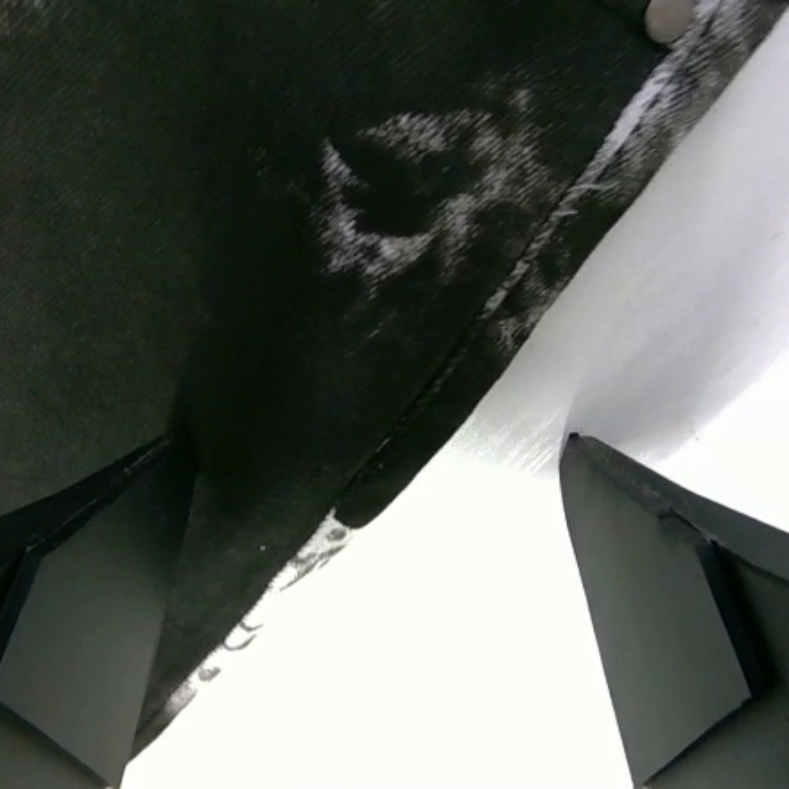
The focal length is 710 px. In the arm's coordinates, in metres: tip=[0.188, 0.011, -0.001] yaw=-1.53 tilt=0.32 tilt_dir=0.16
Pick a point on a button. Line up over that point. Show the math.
Button: pixel (671, 8)
Where the gripper would land: (374, 454)
Error right in the image ≈ 0.043 m
Error up in the image ≈ 0.085 m
Image right, in the arm's axes = (cos(yaw), sin(yaw)) = (cos(-1.53), sin(-1.53)) = (0.041, -0.999)
Image up, in the arm's axes = (-sin(yaw), cos(yaw)) = (0.999, 0.041)
Move = error right · image right + error up · image up = 0.043 · (0.041, -0.999) + 0.085 · (0.999, 0.041) = (0.087, -0.039) m
New position = tip + move = (0.188, 0.011) + (0.087, -0.039) = (0.275, -0.028) m
Length of the move = √(0.087² + (-0.039)²) = 0.095 m
Lined up to begin with (within 0.02 m)? 0.095 ≥ 0.02, so no
